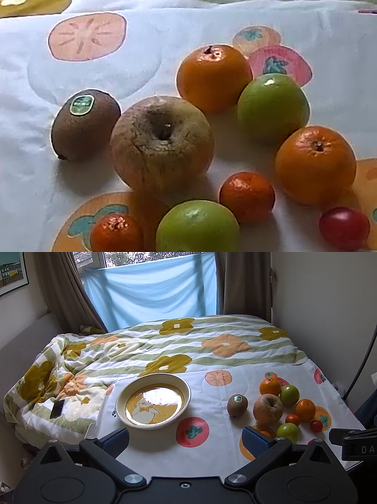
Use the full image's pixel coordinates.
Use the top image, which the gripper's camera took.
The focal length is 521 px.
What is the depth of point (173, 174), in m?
0.35
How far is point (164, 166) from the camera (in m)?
0.34
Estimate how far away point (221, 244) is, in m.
0.32
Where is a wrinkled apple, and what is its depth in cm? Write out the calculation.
Location: (163, 142)
Endpoints: (123, 182), (198, 110)
Apparent span = √((198 − 123)² + (182 − 110)²) = 104 px
Actual span ≈ 7.3 cm
Distance from the camera = focal length × actual span ÷ apparent span = 521 × 7.3 ÷ 104 = 36.6 cm
